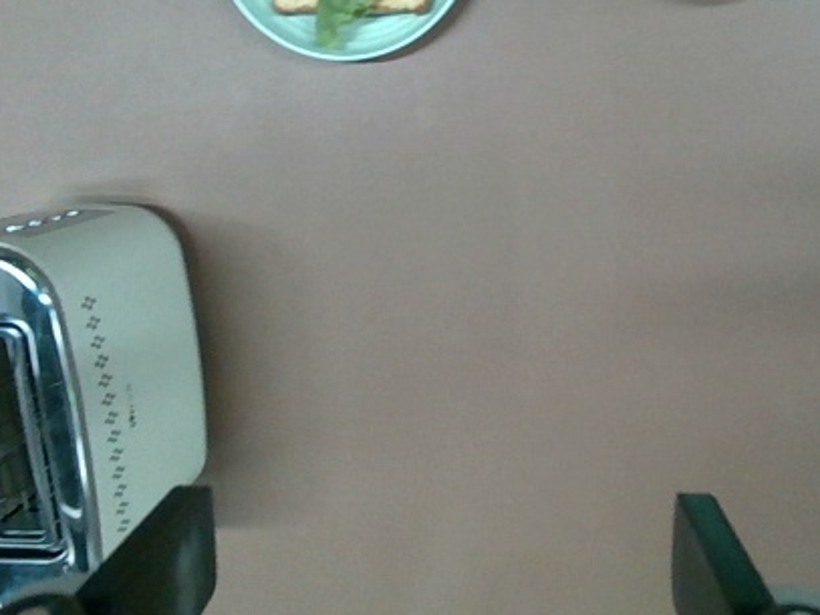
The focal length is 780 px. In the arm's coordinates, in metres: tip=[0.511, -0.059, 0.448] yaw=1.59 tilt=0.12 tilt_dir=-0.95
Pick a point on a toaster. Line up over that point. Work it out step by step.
Toaster: at (55, 323)
Spot straight below the gripper: (540, 228)
Gap right in the image ≈ -0.291 m
Gap up in the image ≈ -0.033 m
Image right, in the arm's axes = (cos(yaw), sin(yaw)) = (cos(1.59), sin(1.59)) = (-0.019, 1.000)
Image up, in the arm's axes = (-sin(yaw), cos(yaw)) = (-1.000, -0.019)
Move = gap right * image right + gap up * image up = -0.291 * (-0.019, 1.000) + (-0.033) * (-1.000, -0.019) = (0.039, -0.290) m
Target = tip + move = (0.511, -0.059) + (0.039, -0.290) = (0.550, -0.349) m
Length of the move = sqrt(0.039^2 + (-0.290)^2) = 0.293 m
Already lined up (within 0.02 m)? 0.293 >= 0.02, so no
